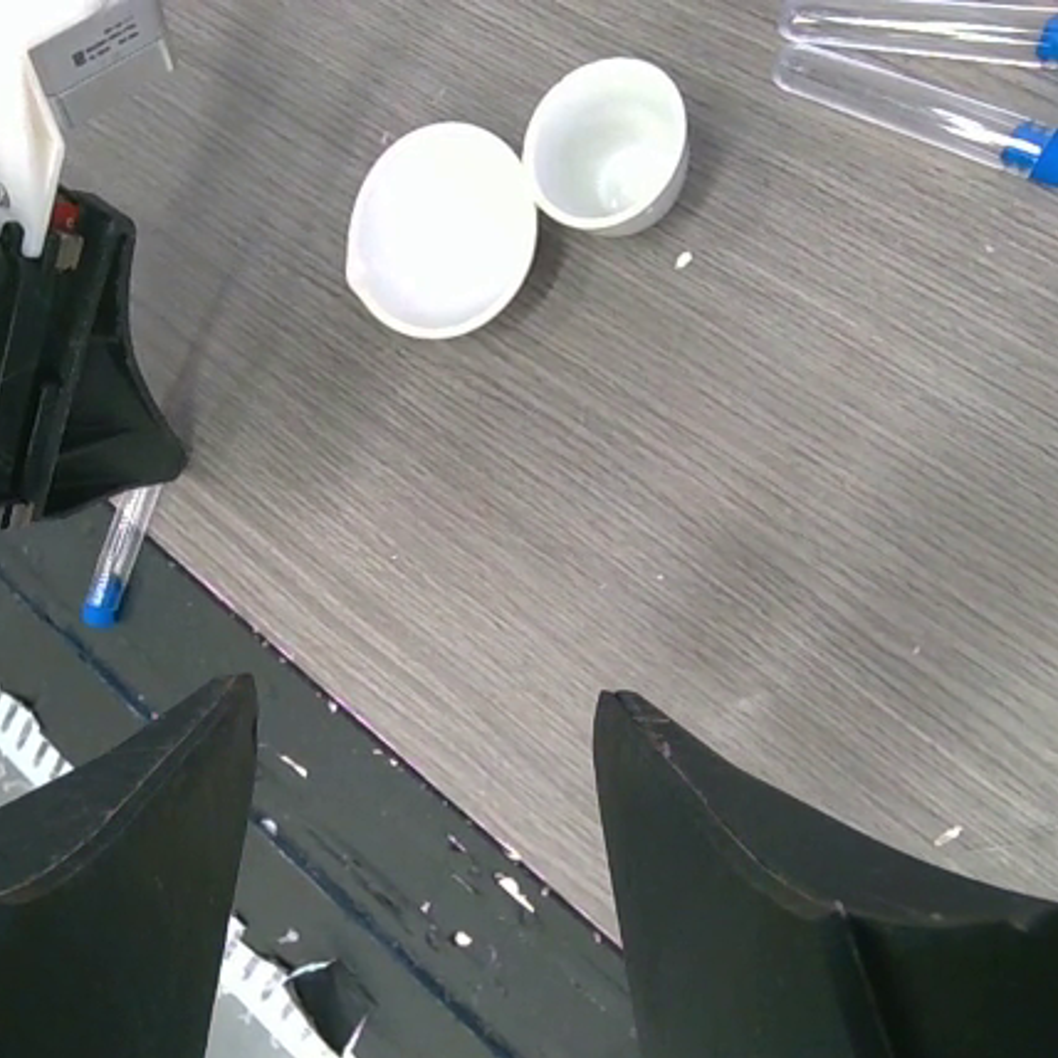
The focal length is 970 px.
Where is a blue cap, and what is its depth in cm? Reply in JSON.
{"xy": [102, 604], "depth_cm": 39.1}
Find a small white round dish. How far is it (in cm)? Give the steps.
Pixel: (443, 233)
Edges: (442, 124), (442, 337)
Size in the image = 337 - 124 = 213 px
Actual size ≈ 6.5 cm
Depth = focal length · actual size / size in the image = 970 · 6.5 / 213 = 29.6 cm
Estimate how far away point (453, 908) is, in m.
0.343
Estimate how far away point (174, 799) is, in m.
0.103
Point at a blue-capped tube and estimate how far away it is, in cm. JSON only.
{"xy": [861, 87], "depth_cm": 26.8}
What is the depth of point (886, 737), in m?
0.280
